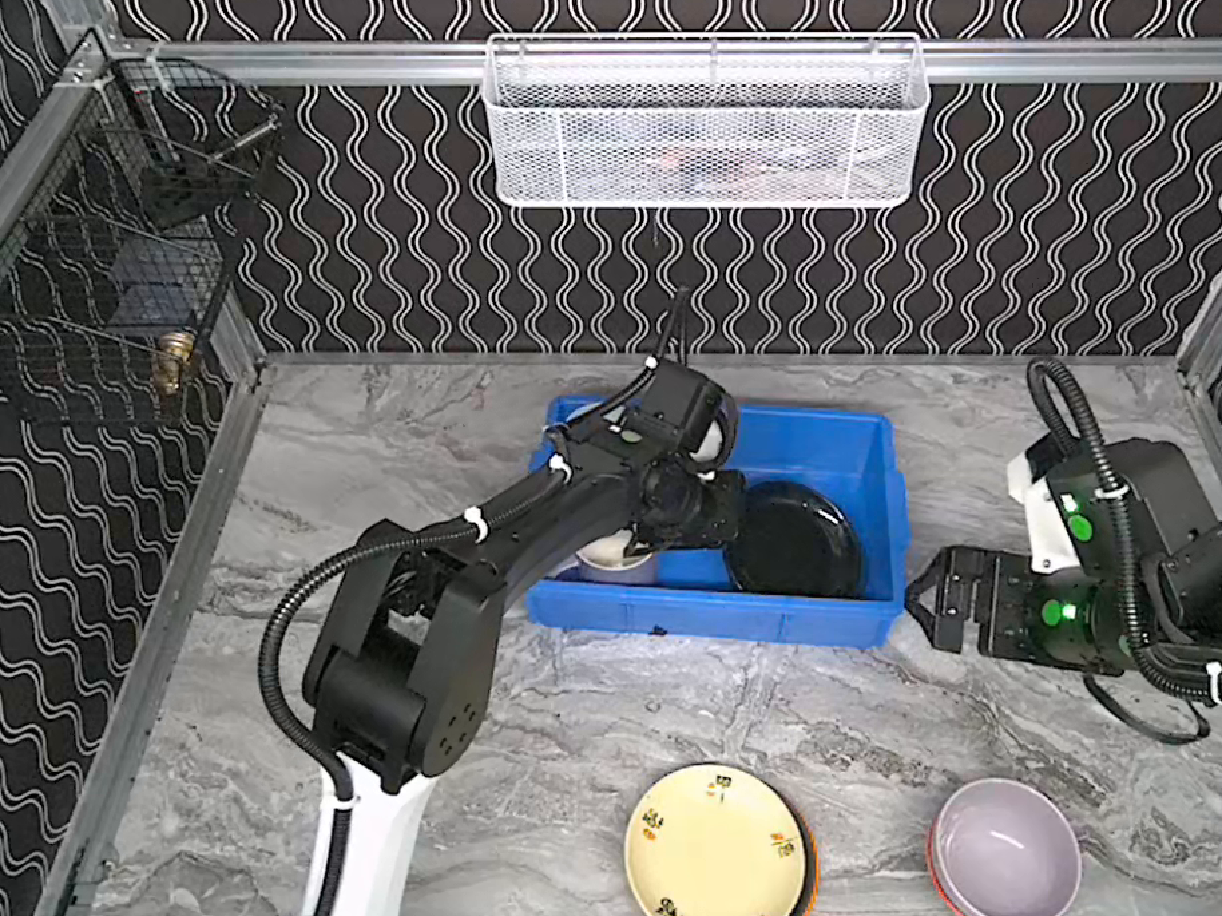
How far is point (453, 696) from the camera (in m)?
0.556
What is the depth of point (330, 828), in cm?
60.1
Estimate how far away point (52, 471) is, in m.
0.893
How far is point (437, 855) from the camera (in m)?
0.858
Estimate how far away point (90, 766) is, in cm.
94.8
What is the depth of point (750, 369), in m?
1.225
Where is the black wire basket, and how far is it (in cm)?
(102, 296), 95.0 cm
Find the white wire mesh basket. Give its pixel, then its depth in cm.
(826, 135), 96.3 cm
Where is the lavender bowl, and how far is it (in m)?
(1004, 856), 0.831 m
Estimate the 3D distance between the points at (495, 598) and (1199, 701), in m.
0.360
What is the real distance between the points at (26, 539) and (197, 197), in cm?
34.1
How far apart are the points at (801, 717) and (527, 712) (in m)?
0.258
